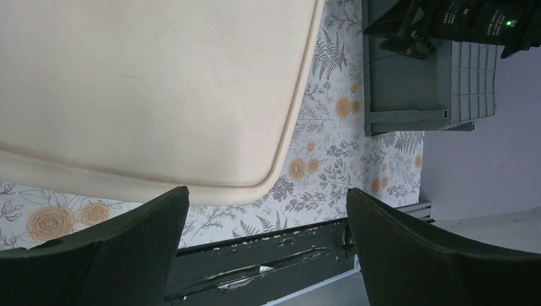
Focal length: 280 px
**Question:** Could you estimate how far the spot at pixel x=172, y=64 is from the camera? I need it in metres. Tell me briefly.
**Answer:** It's about 0.175 m away.

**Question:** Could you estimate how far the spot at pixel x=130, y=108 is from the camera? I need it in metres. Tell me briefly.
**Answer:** It's about 0.163 m away.

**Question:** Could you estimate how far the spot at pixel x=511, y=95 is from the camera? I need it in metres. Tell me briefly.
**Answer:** It's about 0.690 m away.

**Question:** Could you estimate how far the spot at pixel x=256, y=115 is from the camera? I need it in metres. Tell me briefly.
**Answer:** It's about 0.215 m away.

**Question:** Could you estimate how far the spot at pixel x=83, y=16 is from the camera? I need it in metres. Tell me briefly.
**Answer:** It's about 0.145 m away.

